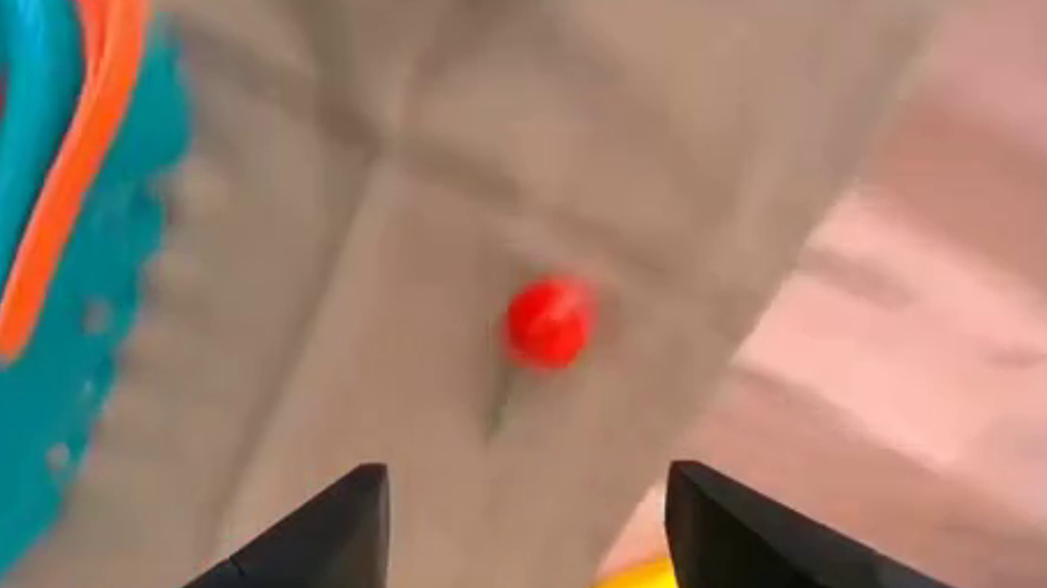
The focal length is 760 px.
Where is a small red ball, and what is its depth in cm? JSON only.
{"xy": [552, 309], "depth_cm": 20.9}
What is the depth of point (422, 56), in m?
0.208
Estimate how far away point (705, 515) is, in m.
0.091
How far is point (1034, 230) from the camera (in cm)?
20.5
